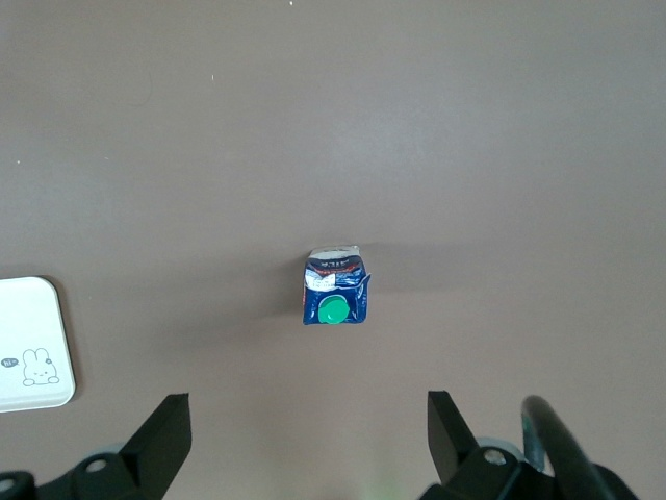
> Is point (450, 117) nearer than 40 inches to the camera or not? (yes/no)
Yes
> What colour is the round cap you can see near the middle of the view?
The round cap is green.
> Along the viewing direction, how far away is the milk at (334, 290)?
17.3 inches
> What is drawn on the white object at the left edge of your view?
It has a simple line drawing of a bunny on it.
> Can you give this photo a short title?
Small carton between gripper fingers
> What's the range from the camera to the tray at (31, 334)?
25.5 inches
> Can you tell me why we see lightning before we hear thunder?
Light travels much faster than sound, so the flash reaches us first.
